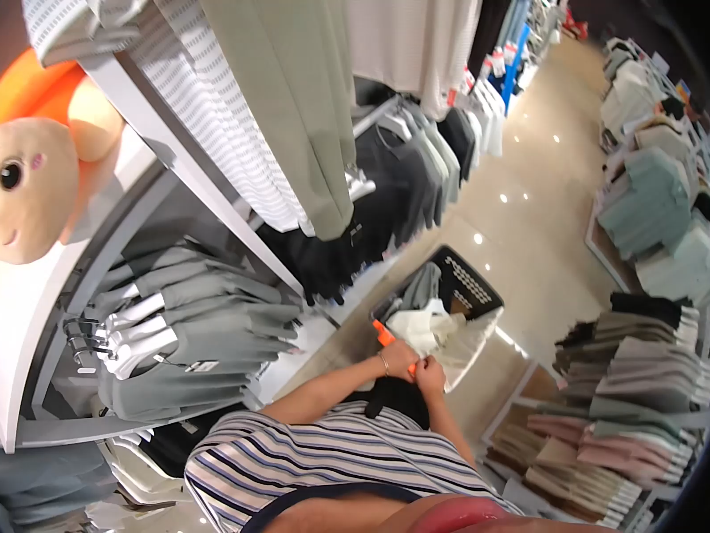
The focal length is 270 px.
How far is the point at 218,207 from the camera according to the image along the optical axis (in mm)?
308

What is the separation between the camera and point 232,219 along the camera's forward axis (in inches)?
13.72

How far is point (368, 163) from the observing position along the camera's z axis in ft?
2.918

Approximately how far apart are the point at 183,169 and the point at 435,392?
0.612 m

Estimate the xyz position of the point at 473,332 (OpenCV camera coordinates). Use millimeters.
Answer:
(489, 265, 1021)

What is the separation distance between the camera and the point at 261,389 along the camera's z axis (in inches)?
51.70

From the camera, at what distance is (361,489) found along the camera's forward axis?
0.176m

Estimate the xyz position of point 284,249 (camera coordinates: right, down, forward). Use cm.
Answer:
(-20.1, -4.9, 76.7)

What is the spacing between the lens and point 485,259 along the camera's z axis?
17.164 feet

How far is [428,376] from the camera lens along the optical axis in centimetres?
58.3

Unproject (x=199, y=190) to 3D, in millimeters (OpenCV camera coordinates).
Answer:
(-175, -88, 266)

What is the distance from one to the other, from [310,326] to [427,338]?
646 millimetres

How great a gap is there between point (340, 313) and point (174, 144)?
129.5 centimetres

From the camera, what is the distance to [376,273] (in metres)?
1.502

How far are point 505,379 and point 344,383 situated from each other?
4.261 feet

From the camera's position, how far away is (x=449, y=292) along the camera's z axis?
1192mm

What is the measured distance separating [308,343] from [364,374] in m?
0.895

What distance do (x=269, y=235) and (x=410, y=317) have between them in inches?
24.02
